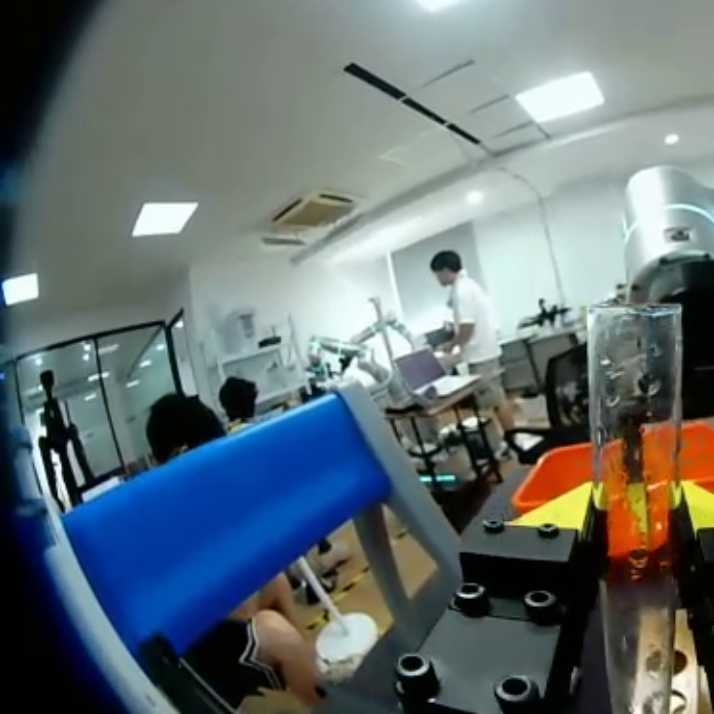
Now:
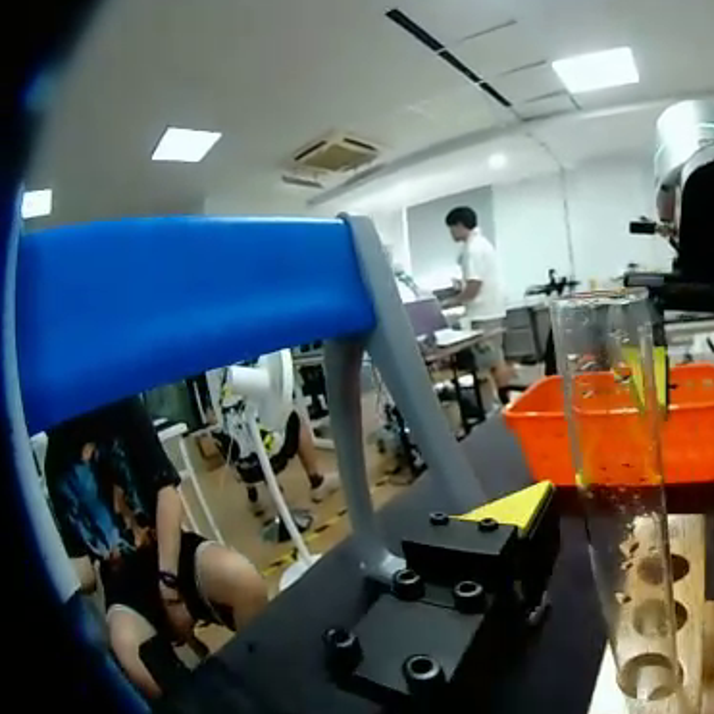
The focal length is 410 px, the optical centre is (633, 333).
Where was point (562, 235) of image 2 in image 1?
[548, 263]
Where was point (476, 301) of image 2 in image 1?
[470, 344]
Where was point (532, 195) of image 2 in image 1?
[513, 226]
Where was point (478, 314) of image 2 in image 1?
[474, 357]
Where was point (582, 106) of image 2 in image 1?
[551, 135]
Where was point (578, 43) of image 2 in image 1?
[538, 75]
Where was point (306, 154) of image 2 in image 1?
[284, 214]
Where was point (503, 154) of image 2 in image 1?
[479, 191]
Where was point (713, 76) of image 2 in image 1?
[678, 89]
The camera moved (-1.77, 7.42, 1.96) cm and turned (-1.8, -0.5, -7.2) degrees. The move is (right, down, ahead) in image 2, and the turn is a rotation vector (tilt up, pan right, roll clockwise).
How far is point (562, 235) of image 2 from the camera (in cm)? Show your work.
Same point in image 1: (548, 263)
Lens distortion: small
Corrected for the turn = (548, 263) rotated by (1.8, 0.5, 7.2) degrees = (561, 240)
Parallax in y = 240 - 235 = 5 px, too small to triangulate
Estimated depth ≈ 518.3 cm
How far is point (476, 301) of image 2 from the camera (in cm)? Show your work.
Same point in image 1: (470, 344)
Lens distortion: too large to triangulate
Estimated depth ≈ 279.8 cm
